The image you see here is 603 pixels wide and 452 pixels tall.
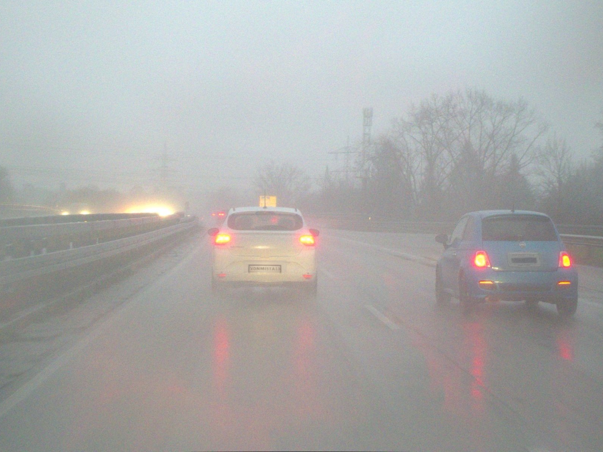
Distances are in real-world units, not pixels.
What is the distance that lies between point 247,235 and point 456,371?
424cm

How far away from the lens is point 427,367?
55.4ft

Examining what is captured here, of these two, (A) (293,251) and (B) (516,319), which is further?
(A) (293,251)

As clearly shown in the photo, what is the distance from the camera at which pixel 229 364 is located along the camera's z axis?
19.6 metres

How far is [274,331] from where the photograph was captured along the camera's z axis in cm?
1958

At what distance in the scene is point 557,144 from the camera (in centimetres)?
1705

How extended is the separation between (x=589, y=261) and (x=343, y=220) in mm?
4031

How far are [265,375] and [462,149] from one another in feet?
15.9

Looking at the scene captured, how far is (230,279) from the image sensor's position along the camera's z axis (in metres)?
19.6

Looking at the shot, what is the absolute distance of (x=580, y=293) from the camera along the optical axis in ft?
55.5

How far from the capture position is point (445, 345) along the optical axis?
668 inches

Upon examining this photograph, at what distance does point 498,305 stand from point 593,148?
7.80ft

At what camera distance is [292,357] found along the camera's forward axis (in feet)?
64.1

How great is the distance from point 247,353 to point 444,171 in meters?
4.41

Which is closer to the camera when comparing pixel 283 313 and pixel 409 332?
pixel 409 332

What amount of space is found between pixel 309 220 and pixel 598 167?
4.72 meters

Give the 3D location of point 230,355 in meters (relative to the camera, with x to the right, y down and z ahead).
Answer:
(-1.07, 1.95, 19.58)

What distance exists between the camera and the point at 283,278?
64.2 feet

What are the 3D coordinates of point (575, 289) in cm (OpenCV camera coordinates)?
(360, 83, 1701)

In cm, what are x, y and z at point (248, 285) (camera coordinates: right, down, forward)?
(-80, 91, 1966)
